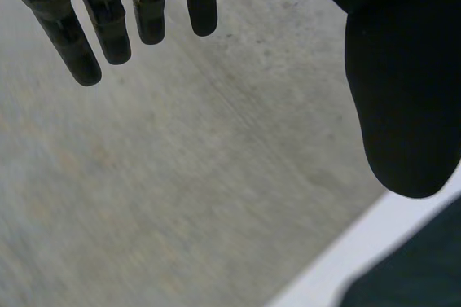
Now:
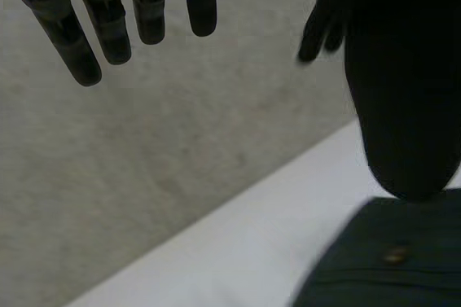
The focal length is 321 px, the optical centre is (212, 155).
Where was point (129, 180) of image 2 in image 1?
[278, 182]
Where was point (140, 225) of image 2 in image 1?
[302, 230]
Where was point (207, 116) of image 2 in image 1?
[347, 91]
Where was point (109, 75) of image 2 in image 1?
[232, 75]
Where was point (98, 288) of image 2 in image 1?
[275, 305]
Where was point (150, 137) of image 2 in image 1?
[290, 130]
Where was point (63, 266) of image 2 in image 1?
[233, 286]
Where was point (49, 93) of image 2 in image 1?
[179, 110]
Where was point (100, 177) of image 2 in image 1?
[249, 185]
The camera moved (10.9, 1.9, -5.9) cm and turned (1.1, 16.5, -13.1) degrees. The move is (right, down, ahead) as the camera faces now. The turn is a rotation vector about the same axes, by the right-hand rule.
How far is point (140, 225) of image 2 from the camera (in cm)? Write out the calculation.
Match in image 1: (302, 230)
Lens distortion: small
Without the rotation = (302, 230) rotated by (-1.1, -16.5, 13.1) degrees = (189, 242)
Parallax in x = 189 − 140 = 49 px
Pixels from centre = 189 − 212 = -23 px
Depth = (focal length × move right − pixels from centre × move ahead) / parallax = (321 × 10.9 − (-23) × (-5.9)) / 49 = (3498.9 − 135.7) / 49 = 3363.2 / 49 = 68.6 cm
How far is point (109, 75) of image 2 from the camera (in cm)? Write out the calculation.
Match in image 1: (232, 75)
Lens distortion: small
Without the rotation = (232, 75) rotated by (-1.1, -16.5, 13.1) degrees = (157, 76)
Parallax in x = 157 − 109 = 48 px
Pixels from centre = 157 − 212 = -55 px
Depth = (focal length × move right − pixels from centre × move ahead) / parallax = (321 × 10.9 − (-55) × (-5.9)) / 48 = (3498.9 − 324.5) / 48 = 3174.4 / 48 = 66.1 cm
